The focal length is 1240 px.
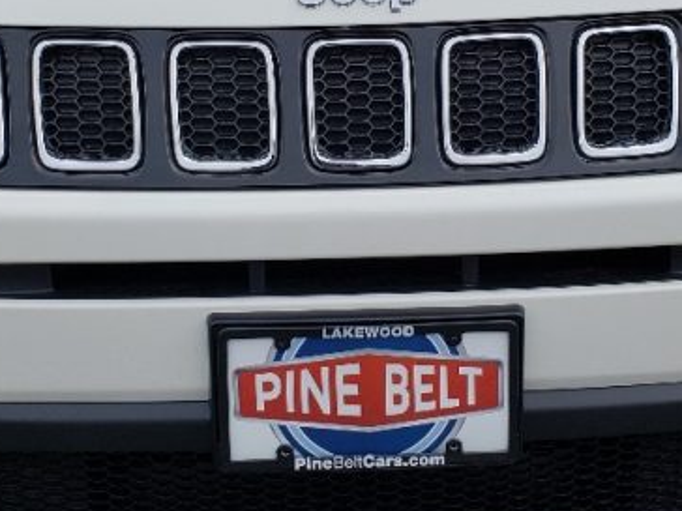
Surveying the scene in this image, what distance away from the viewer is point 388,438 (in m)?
1.54

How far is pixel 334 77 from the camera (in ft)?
4.88

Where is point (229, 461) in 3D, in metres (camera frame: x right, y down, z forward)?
(-0.14, 0.25, 1.52)

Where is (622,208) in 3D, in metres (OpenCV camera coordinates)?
(0.33, -0.06, 1.46)

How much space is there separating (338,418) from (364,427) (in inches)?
1.4

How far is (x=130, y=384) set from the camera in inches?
59.0

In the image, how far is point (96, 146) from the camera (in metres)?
1.49

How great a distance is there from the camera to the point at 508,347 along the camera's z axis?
4.87ft

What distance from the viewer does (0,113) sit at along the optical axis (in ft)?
4.85

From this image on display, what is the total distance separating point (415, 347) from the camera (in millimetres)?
1490

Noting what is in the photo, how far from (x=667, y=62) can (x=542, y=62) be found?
0.53ft

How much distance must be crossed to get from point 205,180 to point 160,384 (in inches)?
9.8

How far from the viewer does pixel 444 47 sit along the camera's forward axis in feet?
4.86

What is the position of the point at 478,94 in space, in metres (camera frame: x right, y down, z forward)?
(0.17, -0.20, 1.49)

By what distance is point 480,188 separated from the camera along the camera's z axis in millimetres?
1471

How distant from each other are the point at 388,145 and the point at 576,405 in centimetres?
39

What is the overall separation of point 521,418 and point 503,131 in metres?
0.35

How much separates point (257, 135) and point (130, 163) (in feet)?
0.51
